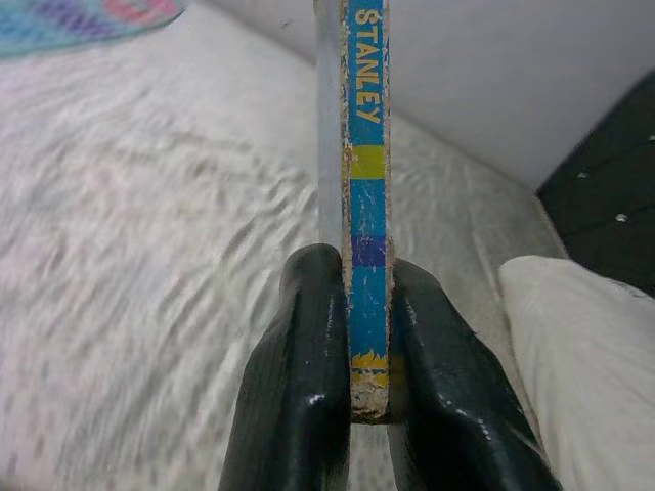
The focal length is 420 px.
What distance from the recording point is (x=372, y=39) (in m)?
0.08

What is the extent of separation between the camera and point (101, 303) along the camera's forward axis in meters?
0.40

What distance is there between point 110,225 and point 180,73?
1.659 ft

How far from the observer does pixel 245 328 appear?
452 millimetres

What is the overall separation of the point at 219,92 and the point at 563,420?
2.701ft

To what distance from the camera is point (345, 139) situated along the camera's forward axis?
8.1 centimetres

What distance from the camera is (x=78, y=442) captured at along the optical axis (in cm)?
30.8

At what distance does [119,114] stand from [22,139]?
161 mm

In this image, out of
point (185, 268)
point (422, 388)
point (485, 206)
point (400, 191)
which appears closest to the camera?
point (422, 388)

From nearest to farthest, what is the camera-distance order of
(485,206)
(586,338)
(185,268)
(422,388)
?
(422,388) → (185,268) → (586,338) → (485,206)

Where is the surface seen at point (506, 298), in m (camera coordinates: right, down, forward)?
(0.319, 0.096, 0.761)

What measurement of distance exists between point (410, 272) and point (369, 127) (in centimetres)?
2.9

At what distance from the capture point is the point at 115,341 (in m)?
0.38

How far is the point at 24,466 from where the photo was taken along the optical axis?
285 millimetres

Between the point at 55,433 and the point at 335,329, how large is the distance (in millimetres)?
338

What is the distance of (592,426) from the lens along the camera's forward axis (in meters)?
0.49

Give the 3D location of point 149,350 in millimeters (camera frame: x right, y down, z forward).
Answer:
(-168, 97, 384)

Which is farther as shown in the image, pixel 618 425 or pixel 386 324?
pixel 618 425

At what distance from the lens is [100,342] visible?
1.210 feet

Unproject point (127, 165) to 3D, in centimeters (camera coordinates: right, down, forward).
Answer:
(-27.6, -10.9, 56.2)

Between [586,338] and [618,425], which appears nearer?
[618,425]

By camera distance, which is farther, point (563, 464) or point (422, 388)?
point (563, 464)

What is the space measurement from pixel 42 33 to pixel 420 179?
0.81m
